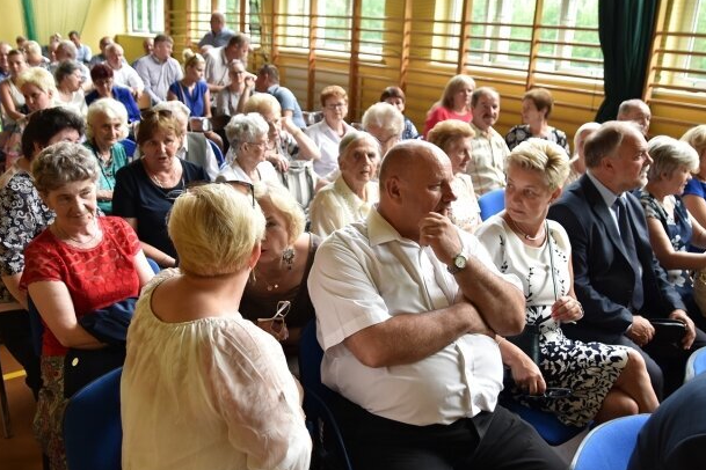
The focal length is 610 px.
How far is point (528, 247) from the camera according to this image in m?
2.48

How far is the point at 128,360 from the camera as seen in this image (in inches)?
52.9

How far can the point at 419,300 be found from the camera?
1925 millimetres

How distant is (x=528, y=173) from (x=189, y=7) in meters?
12.5

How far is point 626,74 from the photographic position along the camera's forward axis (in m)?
6.30

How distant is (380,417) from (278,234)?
831 millimetres

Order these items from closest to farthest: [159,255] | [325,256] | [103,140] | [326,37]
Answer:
[325,256]
[159,255]
[103,140]
[326,37]

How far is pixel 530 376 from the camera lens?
222 centimetres

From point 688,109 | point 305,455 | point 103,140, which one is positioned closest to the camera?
point 305,455

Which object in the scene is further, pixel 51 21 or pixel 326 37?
pixel 51 21

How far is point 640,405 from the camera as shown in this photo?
2.39 meters

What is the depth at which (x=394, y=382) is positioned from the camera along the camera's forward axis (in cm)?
179

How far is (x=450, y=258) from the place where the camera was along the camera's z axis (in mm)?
1850

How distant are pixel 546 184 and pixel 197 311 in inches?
63.8

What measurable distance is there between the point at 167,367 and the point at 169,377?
0.07 ft

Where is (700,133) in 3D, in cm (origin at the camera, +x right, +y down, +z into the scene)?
(218, -64, 389)

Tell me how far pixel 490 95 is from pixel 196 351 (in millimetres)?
3979

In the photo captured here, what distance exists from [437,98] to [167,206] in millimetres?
5970

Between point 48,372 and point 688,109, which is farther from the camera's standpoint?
point 688,109

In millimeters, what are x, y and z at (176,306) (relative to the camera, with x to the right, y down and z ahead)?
(-384, 155, 1307)

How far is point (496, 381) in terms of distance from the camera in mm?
1960

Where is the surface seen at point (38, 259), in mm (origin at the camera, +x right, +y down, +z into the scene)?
(-1074, 85, 2039)

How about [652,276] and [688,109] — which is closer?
[652,276]
